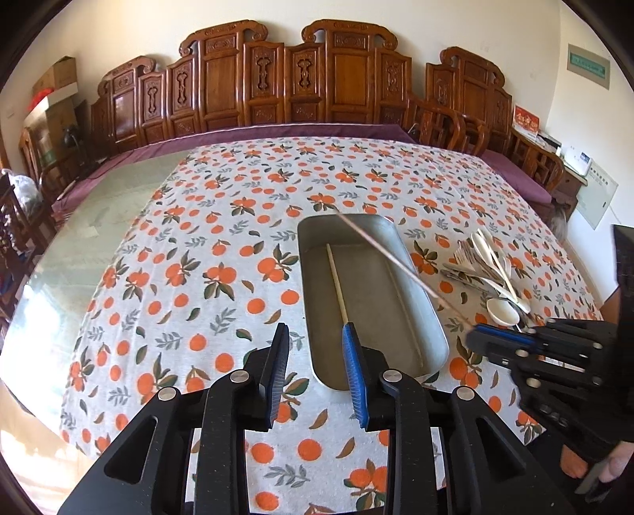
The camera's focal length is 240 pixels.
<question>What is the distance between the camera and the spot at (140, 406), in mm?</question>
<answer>Around 180mm.</answer>
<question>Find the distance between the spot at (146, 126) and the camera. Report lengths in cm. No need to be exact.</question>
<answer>It's roughly 104cm from the lens.</answer>
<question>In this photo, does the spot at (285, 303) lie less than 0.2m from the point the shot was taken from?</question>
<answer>No</answer>
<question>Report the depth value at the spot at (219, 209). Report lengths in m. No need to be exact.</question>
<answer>It's about 0.40m away.</answer>
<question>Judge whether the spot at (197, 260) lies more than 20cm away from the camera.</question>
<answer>Yes</answer>
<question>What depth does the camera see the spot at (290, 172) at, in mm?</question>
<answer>Roughly 489mm from the viewpoint.</answer>
